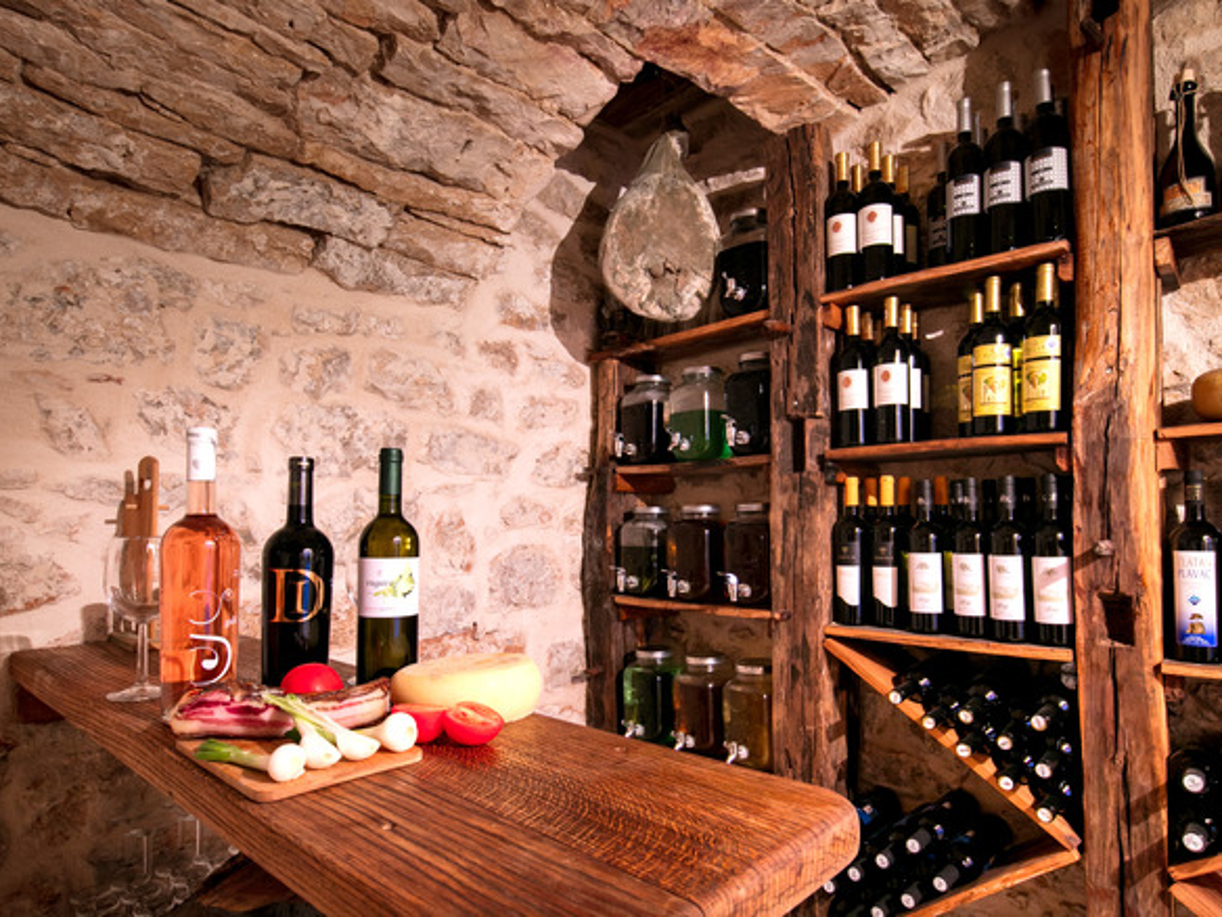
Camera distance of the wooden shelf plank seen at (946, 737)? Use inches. Maybe 67.7 inches.
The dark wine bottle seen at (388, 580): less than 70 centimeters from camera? No.
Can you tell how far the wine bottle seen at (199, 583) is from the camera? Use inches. Looks like 40.5 inches.
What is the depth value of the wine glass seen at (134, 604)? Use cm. 118.0 centimeters.
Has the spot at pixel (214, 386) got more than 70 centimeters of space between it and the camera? Yes.
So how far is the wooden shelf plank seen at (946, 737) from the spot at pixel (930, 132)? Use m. approx 1.321 meters
